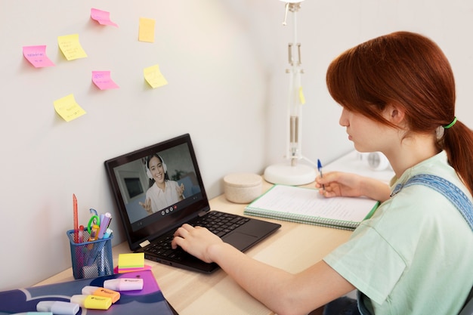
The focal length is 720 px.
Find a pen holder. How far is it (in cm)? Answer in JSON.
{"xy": [91, 257], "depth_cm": 142.6}
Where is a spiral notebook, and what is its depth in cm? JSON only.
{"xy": [311, 207], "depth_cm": 178.8}
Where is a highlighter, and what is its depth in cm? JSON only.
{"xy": [91, 301], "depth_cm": 130.6}
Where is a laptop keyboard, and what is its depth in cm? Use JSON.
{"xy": [205, 221], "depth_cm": 172.3}
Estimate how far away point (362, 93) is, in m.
1.41
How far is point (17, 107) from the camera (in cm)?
138.8
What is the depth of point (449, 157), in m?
1.46
